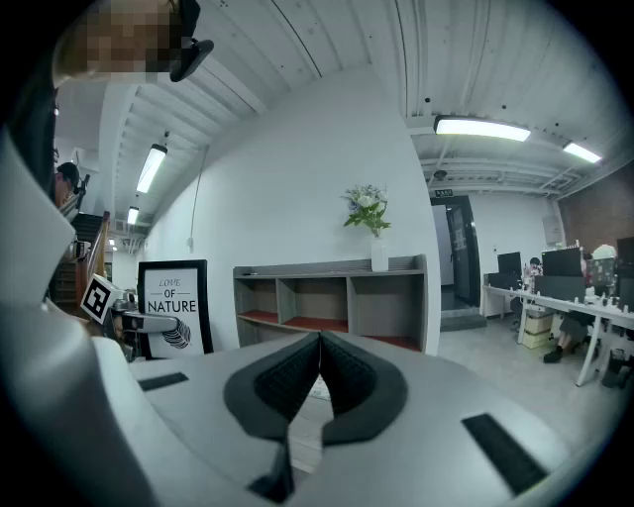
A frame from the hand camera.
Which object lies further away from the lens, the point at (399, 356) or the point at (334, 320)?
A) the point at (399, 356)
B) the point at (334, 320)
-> B
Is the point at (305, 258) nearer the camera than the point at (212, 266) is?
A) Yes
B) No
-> A
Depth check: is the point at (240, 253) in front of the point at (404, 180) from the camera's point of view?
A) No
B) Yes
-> A
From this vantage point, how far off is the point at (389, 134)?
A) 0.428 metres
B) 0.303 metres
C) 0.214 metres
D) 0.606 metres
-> D
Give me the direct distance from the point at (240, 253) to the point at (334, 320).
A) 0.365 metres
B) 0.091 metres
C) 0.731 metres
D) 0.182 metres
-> C
